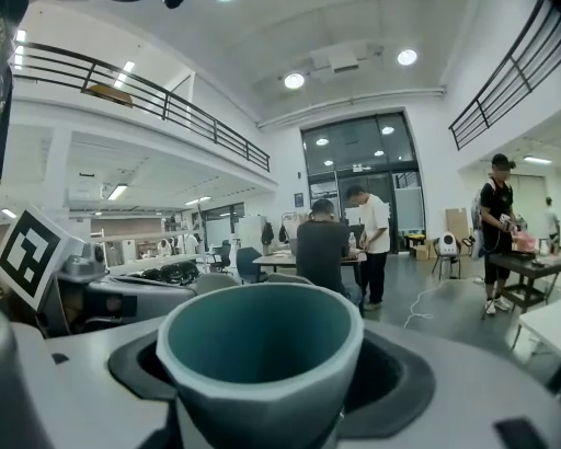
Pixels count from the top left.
Along the viewing direction, how far away is the surface at (x=317, y=135)?
1. 34.9 feet
2. 9.0 feet
3. 4.5 feet
4. 17.7 feet
Answer:
4.
Where along the depth axis is the surface at (x=179, y=174), counting from the camera?
1. 11.2 feet
2. 5.3 feet
3. 2.5 feet
4. 1.2 feet
Answer:
1.
Need the farther of the surface at (x=221, y=124) and the surface at (x=247, y=223) from the camera.
1. the surface at (x=221, y=124)
2. the surface at (x=247, y=223)
Answer:
2.
In the actual world, the surface at (x=247, y=223) is how far from the surface at (x=221, y=124)?
1. 10.3 feet
2. 5.1 feet
Answer:
1.
In terms of distance from the camera, does the surface at (x=128, y=198) exceed the surface at (x=124, y=123)?
1. Yes
2. No
Answer:
1.
From where this photo was taken, how far away is the surface at (x=397, y=186)?
1. 21.4 feet
2. 10.3 feet
3. 30.8 feet
4. 14.9 feet
Answer:
4.
